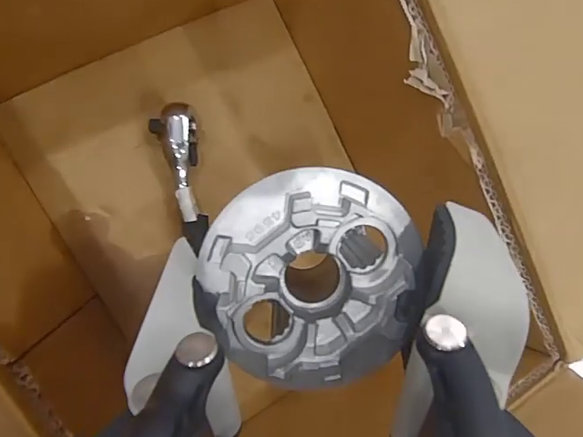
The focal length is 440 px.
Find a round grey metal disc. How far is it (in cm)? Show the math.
Position in the image: (341, 334)
Edge pixels: (293, 387), (320, 167)
Apparent size = sqrt((320 - 293)**2 + (387 - 167)**2) = 222 px
True size ~ 5.5 cm
Distance = focal length * true size / apparent size = 440 * 5.5 / 222 = 10.9 cm
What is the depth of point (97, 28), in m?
0.258
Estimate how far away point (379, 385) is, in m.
0.299
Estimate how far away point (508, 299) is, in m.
0.089
